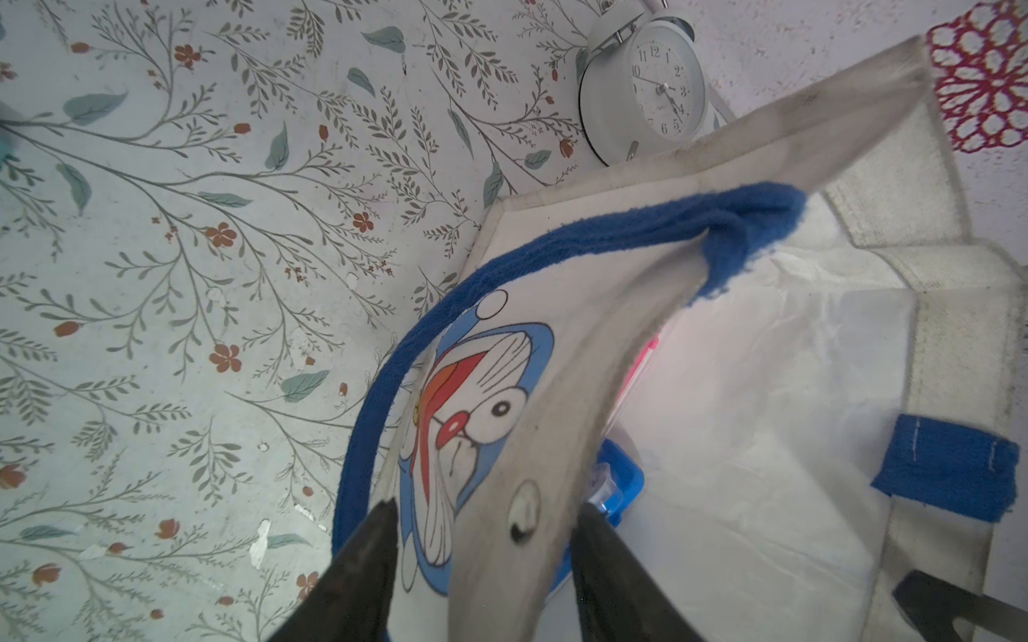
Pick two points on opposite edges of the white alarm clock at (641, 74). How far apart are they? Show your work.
Real size ~ 11.7 cm
Edges: (579, 92), (699, 59)
Size in the image = sqrt((699 - 579)**2 + (92 - 59)**2) = 124 px
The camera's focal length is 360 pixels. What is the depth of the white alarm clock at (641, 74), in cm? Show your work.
Depth = focal length * real size / size in the image = 360 * 11.7 / 124 = 34.0 cm
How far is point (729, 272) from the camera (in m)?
0.077
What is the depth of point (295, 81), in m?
0.255
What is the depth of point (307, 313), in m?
0.260
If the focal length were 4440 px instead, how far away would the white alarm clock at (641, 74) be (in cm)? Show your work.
Depth = focal length * real size / size in the image = 4440 * 11.7 / 124 = 418.9 cm
